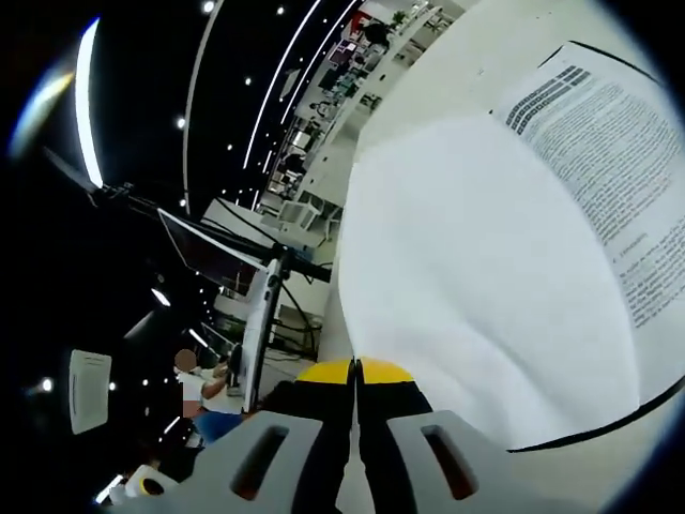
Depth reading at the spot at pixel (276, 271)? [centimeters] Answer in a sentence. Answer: Relative to the camera, the spot at pixel (276, 271) sits at a depth of 35.8 cm.
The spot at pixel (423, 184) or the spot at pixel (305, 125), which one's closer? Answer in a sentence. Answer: Of the spot at pixel (305, 125) and the spot at pixel (423, 184), the shallower in depth is the spot at pixel (423, 184).
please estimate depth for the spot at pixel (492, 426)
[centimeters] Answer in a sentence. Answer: Relative to the camera, the spot at pixel (492, 426) sits at a depth of 9.8 cm.
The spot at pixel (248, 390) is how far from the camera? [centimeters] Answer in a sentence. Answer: The range from the camera to the spot at pixel (248, 390) is 29.8 cm.
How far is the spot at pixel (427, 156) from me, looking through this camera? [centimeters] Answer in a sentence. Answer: The camera is separated from the spot at pixel (427, 156) by 31.3 cm.
